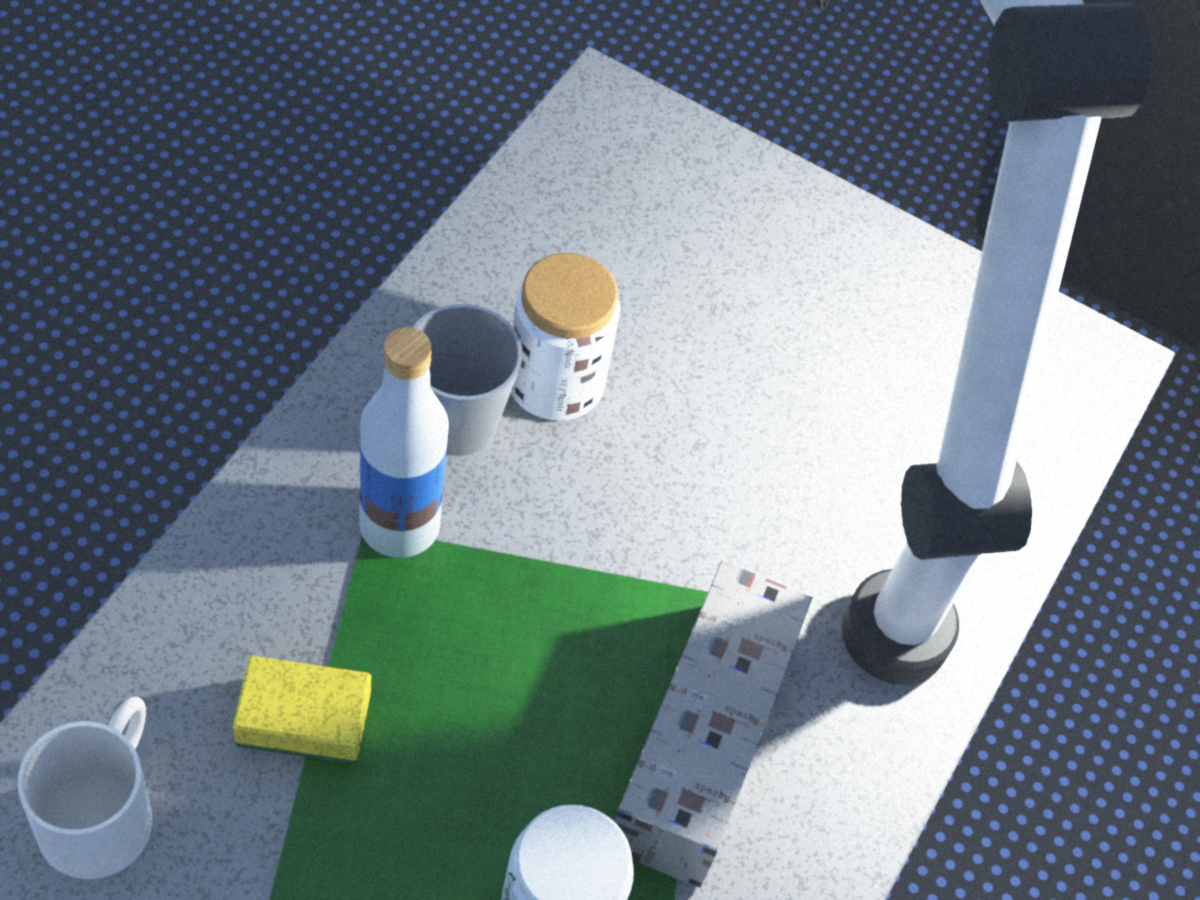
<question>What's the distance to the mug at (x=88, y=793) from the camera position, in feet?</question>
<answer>4</answer>
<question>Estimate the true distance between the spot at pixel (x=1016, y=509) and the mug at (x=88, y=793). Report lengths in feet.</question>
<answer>2</answer>
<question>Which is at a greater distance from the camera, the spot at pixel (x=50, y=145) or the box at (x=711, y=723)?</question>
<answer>spot at pixel (x=50, y=145)</answer>
